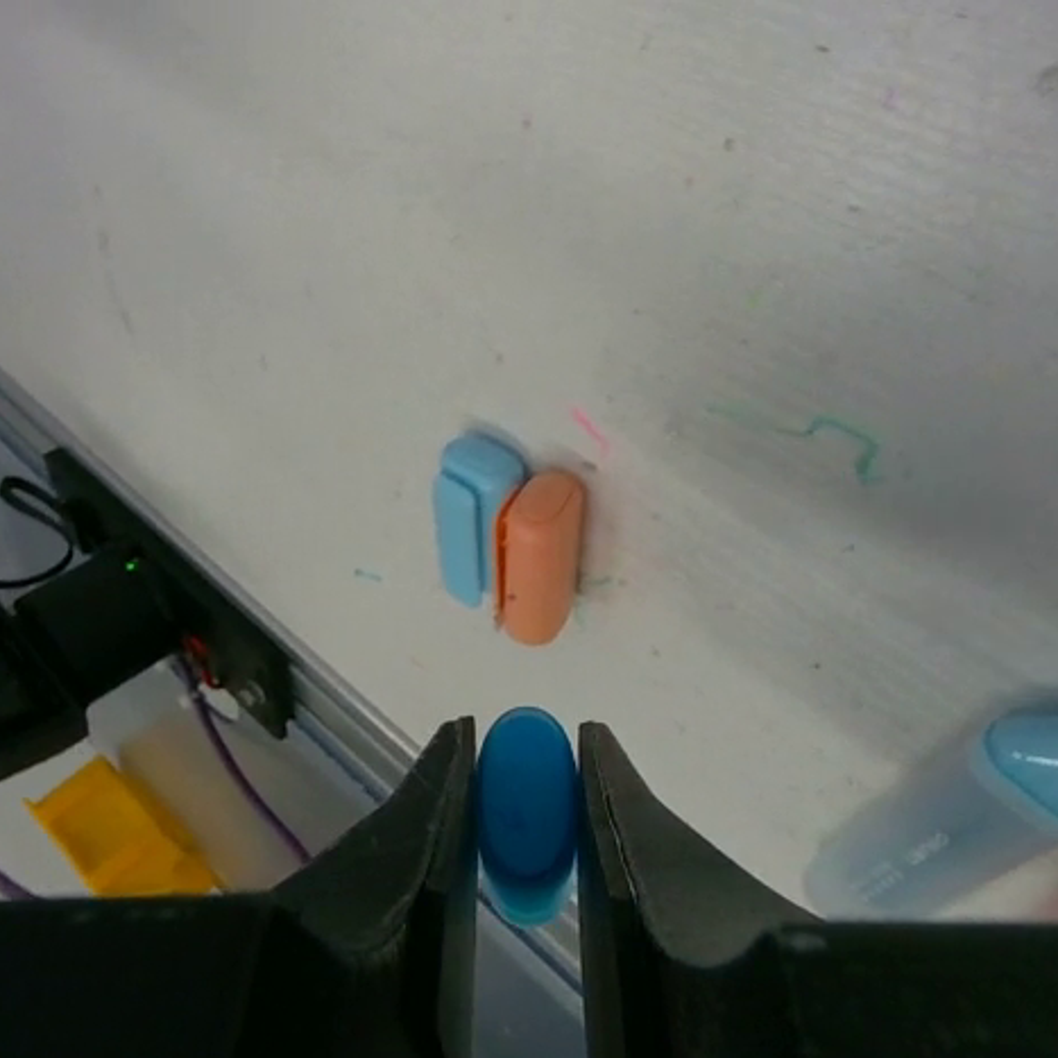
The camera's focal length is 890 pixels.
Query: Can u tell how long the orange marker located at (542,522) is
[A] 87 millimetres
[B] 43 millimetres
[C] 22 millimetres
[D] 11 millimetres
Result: B
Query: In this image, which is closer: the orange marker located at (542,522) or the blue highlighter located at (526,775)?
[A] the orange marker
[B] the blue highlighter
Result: B
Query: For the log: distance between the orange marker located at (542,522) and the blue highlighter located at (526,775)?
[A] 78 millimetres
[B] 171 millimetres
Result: A
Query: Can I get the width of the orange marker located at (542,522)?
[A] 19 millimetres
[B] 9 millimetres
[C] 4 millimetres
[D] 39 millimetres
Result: A
